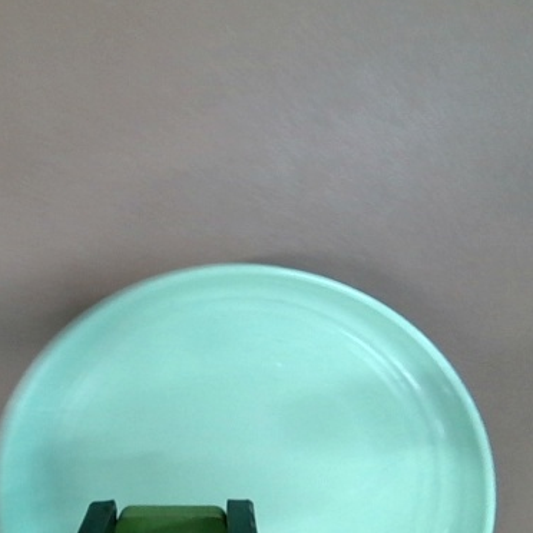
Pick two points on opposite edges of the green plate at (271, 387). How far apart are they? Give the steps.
Real size ≈ 18.7 cm
Opposite edges: (7, 407), (490, 457)
Apparent size = √((490 - 7)² + (457 - 407)²) = 486 px
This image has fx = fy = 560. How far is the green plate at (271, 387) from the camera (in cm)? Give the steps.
Distance from the camera = focal length × real size / apparent size = 560 × 18.7 / 486 = 21.5 cm
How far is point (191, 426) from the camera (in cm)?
23.8
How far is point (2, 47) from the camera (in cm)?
21.7
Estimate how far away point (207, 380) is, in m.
0.23
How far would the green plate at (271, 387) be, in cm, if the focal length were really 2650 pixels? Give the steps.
Distance from the camera = focal length × real size / apparent size = 2650 × 18.7 / 486 = 102.0 cm
